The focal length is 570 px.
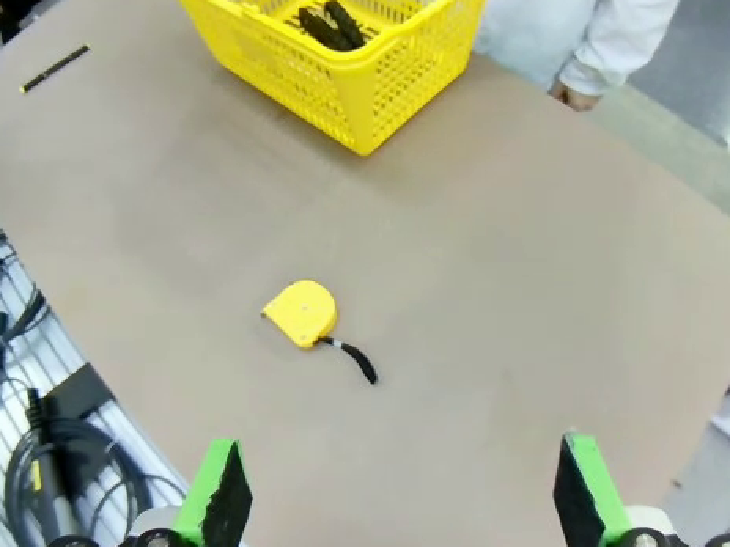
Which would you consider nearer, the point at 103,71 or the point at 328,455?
the point at 328,455

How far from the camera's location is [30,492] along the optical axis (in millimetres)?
629

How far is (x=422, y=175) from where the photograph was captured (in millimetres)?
619

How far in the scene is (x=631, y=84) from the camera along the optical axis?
6.023ft

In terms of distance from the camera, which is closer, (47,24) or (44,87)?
(44,87)

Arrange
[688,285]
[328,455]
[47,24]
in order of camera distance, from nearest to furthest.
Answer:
[328,455]
[688,285]
[47,24]

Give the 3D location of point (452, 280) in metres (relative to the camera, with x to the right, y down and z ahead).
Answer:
(0.086, 0.007, 0.561)

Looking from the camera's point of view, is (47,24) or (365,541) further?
(47,24)

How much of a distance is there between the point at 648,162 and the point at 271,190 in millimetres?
438

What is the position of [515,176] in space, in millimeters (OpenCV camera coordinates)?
(165, -107, 608)

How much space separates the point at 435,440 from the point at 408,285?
0.156 meters

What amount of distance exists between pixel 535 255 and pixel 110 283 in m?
0.462

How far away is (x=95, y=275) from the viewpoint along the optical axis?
60.5 centimetres

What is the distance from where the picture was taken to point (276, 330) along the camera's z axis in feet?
1.823

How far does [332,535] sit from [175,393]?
206mm

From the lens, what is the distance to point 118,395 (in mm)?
541

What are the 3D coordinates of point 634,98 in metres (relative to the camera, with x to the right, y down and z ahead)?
(0.950, -0.627, 1.805)

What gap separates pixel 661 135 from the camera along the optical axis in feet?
5.672

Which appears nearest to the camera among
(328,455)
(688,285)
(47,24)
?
(328,455)

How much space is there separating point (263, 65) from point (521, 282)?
36.5 cm

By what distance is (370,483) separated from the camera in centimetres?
48.4

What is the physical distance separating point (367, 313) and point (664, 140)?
1.620 m

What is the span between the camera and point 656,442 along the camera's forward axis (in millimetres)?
470
